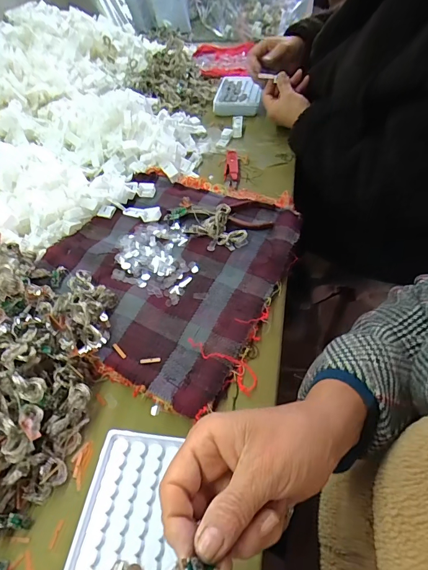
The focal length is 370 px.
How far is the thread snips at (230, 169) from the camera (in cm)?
64.1
